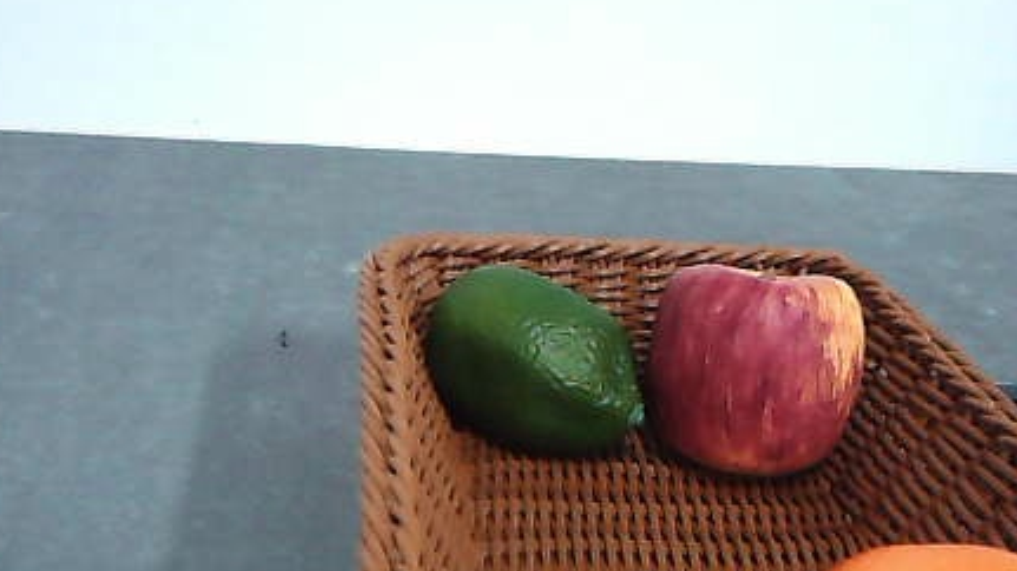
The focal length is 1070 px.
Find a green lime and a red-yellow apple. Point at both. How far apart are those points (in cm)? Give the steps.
Green lime: pixel (532, 362), depth ≈ 35.3 cm
Red-yellow apple: pixel (756, 355), depth ≈ 33.7 cm
Difference across the image ≈ 7.0 cm
Depth difference = 35.3 - 33.7 = 1.6 cm
Total distance = √(difference across the image² + depth difference²) = √(7.0² + 1.6²) = 7.2 cm
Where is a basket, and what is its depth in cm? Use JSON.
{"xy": [480, 534], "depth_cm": 34.0}
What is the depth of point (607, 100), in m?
0.715
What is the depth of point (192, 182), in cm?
63.5
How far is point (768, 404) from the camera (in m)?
0.340
